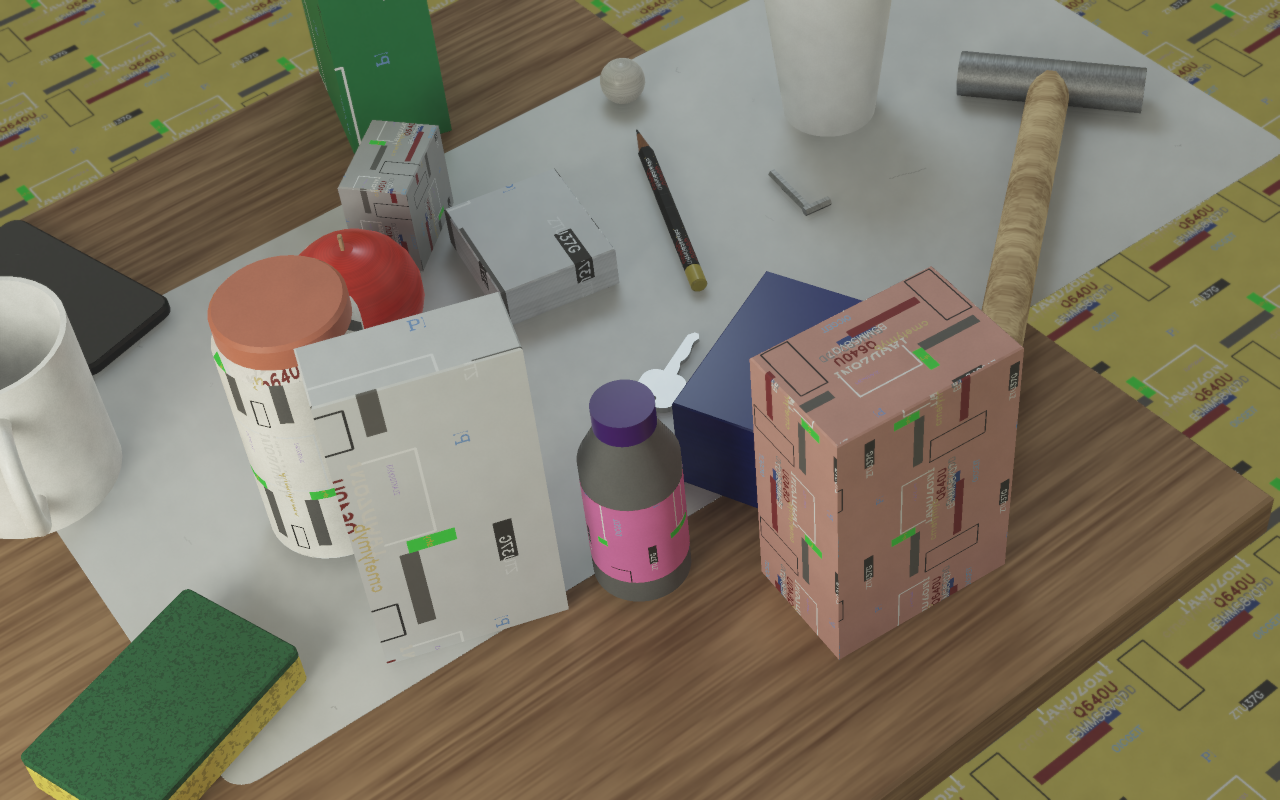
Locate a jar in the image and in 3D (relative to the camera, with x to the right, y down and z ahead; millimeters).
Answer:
[274, 391], at (-166, -4, 879)

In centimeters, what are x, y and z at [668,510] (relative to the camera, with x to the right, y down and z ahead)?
(1.3, 5.1, 90.1)

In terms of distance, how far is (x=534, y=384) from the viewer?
104.7 centimetres

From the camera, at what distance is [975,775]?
6.279ft

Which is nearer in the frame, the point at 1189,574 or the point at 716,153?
the point at 1189,574

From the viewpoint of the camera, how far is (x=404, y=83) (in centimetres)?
116.7

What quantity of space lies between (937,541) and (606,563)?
0.158 metres

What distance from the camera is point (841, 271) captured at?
1.088 m

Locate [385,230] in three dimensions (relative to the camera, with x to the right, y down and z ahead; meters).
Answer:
(-0.144, -0.096, 1.098)

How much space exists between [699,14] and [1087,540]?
1987mm

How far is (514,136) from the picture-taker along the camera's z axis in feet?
3.921

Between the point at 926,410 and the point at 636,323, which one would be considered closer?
the point at 926,410

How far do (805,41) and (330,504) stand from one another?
0.396 m

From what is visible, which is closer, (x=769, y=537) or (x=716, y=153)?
(x=769, y=537)

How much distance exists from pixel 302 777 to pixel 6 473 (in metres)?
0.206

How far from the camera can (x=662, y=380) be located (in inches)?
40.78

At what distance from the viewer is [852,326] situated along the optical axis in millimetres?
846

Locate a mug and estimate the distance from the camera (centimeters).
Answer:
(48, 418), 95.7 centimeters

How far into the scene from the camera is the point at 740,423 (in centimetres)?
93.6
